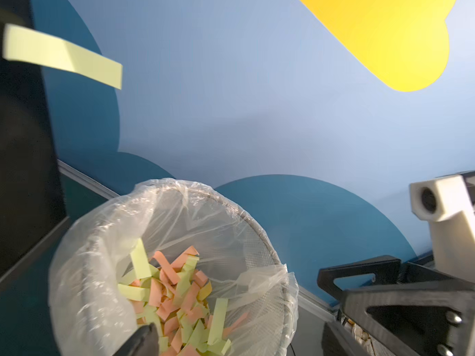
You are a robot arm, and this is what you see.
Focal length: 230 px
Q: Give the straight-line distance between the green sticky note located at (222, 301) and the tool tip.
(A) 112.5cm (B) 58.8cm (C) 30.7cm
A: C
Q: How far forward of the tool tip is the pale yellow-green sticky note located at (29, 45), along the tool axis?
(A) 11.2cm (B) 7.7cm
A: A
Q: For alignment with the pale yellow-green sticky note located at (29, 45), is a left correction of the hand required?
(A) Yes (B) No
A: A
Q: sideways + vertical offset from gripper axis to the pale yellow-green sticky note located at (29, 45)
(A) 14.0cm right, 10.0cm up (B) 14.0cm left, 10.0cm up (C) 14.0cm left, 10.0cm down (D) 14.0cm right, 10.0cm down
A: B
